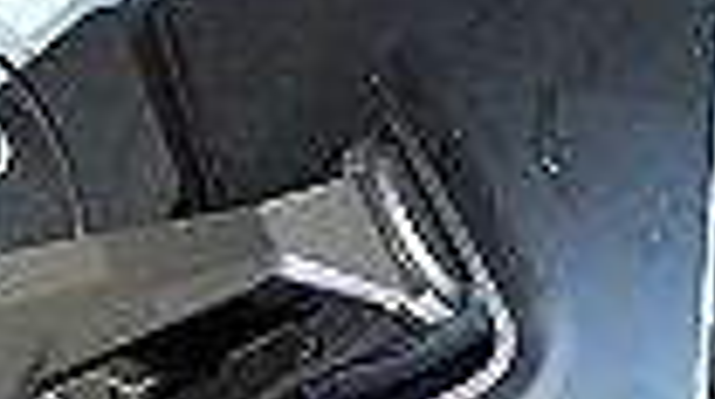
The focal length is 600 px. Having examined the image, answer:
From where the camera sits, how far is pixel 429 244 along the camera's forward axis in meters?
0.362

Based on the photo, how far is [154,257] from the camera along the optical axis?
0.212 m

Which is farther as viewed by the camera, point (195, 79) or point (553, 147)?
point (195, 79)

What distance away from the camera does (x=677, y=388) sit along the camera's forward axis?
35.7 cm

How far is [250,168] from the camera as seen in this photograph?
20.35 inches

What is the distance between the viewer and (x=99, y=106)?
0.562 metres

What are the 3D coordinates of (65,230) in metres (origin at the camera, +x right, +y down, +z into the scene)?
(-0.258, 0.027, 0.565)

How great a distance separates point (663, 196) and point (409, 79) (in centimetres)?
19.3

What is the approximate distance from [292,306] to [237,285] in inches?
2.03

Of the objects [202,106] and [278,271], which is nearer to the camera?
[278,271]

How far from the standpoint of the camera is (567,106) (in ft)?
1.266

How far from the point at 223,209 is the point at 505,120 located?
25.3 centimetres

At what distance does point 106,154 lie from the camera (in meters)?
0.553

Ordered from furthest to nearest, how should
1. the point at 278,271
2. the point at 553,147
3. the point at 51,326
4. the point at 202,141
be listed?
the point at 202,141, the point at 553,147, the point at 278,271, the point at 51,326

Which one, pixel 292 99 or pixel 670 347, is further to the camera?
pixel 292 99

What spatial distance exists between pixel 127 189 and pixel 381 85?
24.3cm

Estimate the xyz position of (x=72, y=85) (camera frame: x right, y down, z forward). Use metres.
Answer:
(-0.259, -0.105, 0.578)

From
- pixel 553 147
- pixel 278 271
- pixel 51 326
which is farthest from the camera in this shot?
pixel 553 147

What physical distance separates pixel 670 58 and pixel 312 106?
26.9 cm

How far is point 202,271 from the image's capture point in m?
0.228

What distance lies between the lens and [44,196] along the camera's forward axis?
0.580 metres

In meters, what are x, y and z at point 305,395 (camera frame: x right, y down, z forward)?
(-0.040, 0.158, 0.495)

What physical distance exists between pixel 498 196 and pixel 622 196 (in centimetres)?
8.1
